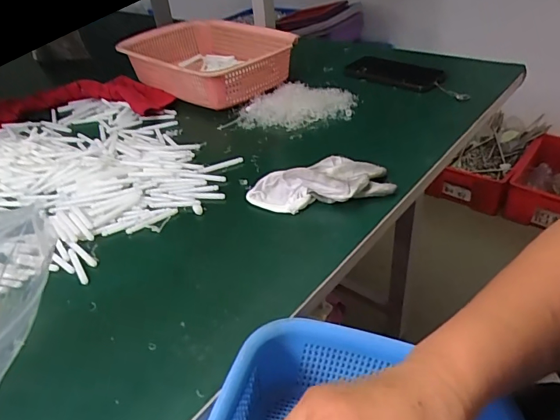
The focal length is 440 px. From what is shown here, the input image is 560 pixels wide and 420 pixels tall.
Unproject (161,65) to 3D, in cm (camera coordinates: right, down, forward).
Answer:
(-18.2, -22.1, 66.8)

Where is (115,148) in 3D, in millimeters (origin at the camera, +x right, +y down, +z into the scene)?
(-228, -85, 605)

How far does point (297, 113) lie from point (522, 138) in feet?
4.146

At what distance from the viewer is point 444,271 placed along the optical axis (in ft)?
4.282

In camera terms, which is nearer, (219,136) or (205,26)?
(219,136)

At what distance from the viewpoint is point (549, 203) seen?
1379mm

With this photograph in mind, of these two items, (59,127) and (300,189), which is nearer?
(300,189)

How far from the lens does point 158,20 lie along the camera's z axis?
945mm

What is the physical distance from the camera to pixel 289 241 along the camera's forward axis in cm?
43.8

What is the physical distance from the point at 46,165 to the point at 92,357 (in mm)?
327

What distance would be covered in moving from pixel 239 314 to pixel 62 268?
19.1 centimetres

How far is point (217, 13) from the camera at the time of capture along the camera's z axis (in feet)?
3.269

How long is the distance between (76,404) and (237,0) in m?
0.791

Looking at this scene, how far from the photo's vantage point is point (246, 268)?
16.29 inches

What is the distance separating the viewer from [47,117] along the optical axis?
2.326 ft

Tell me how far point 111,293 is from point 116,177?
187mm

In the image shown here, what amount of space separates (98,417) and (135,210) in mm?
237

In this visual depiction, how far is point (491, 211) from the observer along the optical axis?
149.7 centimetres

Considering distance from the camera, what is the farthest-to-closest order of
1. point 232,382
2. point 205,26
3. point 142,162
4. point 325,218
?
point 205,26, point 142,162, point 325,218, point 232,382

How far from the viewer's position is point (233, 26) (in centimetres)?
78.7

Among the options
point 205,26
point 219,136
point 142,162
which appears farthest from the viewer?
point 205,26

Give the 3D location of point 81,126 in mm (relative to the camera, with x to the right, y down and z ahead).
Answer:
(-310, -130, 685)

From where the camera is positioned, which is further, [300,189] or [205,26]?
[205,26]
